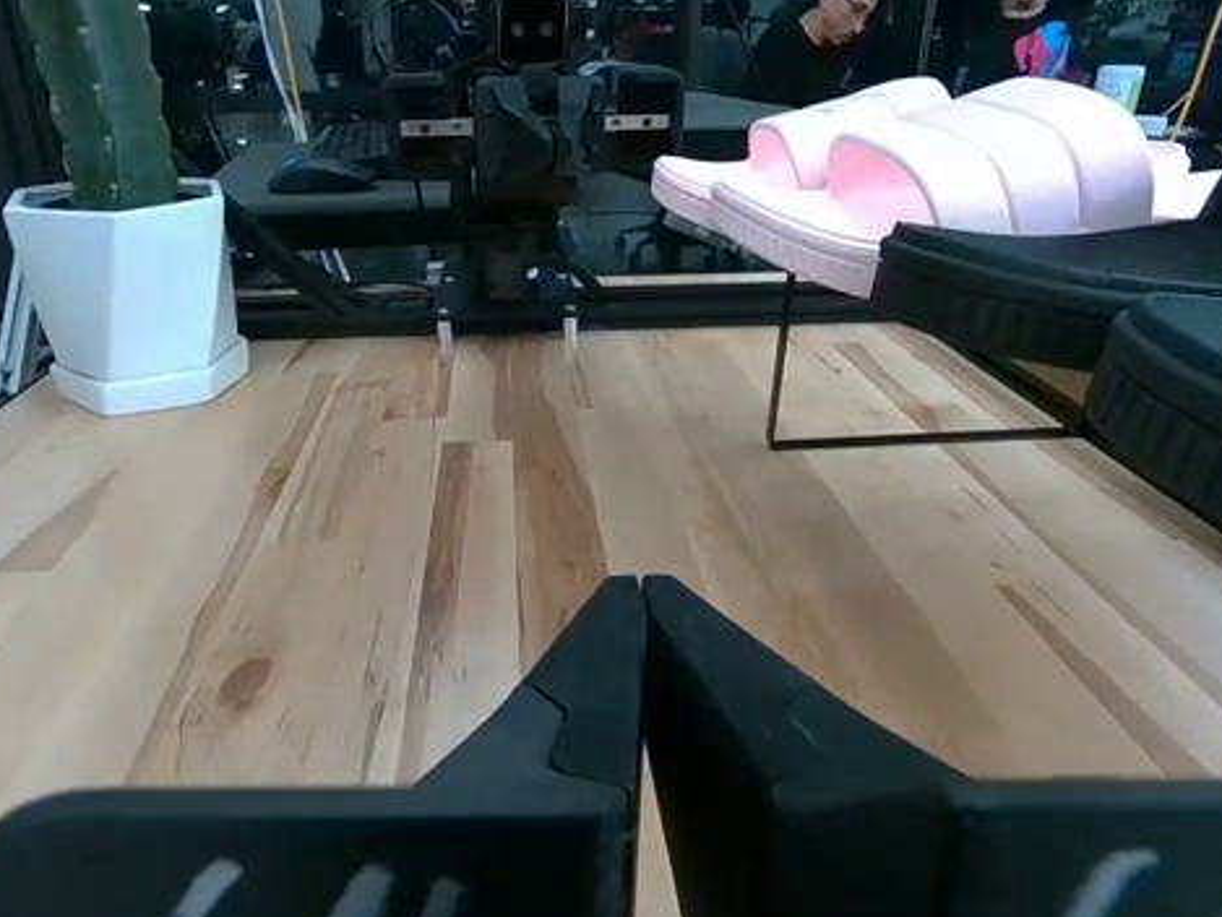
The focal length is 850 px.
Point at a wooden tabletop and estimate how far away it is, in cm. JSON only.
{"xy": [319, 517], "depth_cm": 45.4}
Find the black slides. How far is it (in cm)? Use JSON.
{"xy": [1218, 347], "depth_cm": 16.6}
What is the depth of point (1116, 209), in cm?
26.0
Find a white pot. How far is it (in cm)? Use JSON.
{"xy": [123, 295], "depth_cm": 54.1}
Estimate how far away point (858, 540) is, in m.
0.429
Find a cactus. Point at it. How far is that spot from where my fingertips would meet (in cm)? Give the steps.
Where the fingertips would meet: at (653, 611), depth ≈ 10.9 cm
Cactus: at (100, 87), depth ≈ 52.0 cm
Ahead = object depth - fingertip depth = 52.0 - 10.9 = 41.1 cm
Right of the fingertips ≈ -30.3 cm
Down from the fingertips ≈ -25.5 cm
Total distance = √(ahead² + right² + down²) = √(41.1² + (-30.3)² + (-25.5)²) = 57.1 cm
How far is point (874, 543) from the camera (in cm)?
42.6
